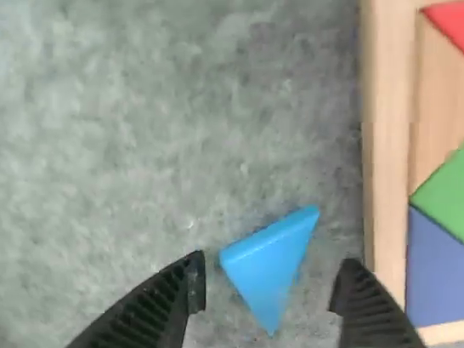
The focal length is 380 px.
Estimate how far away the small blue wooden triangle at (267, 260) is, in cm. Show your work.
True size ≈ 2.4 cm
Edges: (228, 246), (297, 271)
Size in pixels = √((297 - 228)² + (271 - 246)²) = 73 px
Distance from the camera = focal length × true size / size in pixels = 380 × 2.4 / 73 = 12.5 cm
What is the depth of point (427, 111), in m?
0.104
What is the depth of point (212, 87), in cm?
10.4
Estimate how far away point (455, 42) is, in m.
0.095
